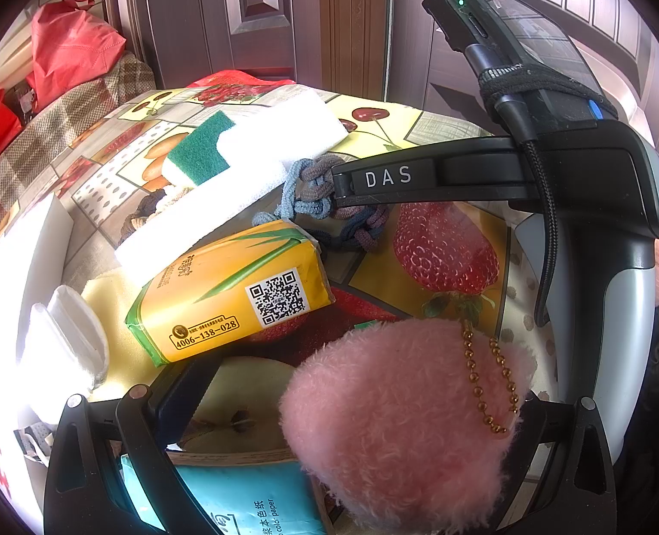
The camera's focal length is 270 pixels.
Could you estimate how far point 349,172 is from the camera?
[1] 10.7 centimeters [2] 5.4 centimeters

1

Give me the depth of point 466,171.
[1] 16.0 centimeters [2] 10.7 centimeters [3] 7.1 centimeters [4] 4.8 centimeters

3

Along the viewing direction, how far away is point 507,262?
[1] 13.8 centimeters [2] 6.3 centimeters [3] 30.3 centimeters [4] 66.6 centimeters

1

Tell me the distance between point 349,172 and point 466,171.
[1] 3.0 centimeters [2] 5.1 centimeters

2

